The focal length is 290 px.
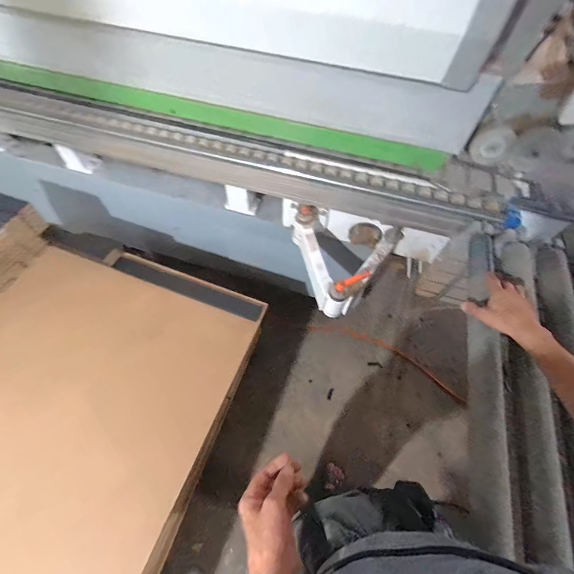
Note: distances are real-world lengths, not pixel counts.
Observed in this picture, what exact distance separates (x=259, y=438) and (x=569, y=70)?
152.4cm

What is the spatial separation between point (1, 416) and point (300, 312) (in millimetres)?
1259

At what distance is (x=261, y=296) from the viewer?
5.139 ft

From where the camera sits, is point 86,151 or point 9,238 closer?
point 9,238

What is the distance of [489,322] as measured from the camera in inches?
21.32

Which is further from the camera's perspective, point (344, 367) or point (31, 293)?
point (344, 367)

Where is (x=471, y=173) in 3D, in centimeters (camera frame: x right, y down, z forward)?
(50.1, -30.7, 79.8)

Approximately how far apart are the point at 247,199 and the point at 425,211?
61.0 centimetres

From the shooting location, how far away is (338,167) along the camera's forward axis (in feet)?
2.692

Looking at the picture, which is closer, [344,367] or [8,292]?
[8,292]

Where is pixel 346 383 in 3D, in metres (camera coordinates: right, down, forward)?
(0.297, 0.483, 1.474)

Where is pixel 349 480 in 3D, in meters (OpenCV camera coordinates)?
(0.272, 0.834, 1.270)

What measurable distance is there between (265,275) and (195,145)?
0.766 meters

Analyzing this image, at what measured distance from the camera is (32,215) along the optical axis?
106.6cm

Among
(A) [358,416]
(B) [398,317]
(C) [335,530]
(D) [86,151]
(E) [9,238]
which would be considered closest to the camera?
(C) [335,530]

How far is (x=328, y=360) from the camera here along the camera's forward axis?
1505 millimetres

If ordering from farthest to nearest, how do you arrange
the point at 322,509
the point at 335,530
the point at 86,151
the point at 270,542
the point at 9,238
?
1. the point at 86,151
2. the point at 9,238
3. the point at 322,509
4. the point at 335,530
5. the point at 270,542

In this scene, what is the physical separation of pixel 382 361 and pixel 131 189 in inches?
56.94

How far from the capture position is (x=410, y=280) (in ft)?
5.607

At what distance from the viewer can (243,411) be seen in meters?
1.348

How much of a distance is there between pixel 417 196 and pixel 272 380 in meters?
1.055

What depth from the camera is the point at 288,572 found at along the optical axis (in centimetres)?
34.7

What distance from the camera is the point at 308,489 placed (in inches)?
48.08
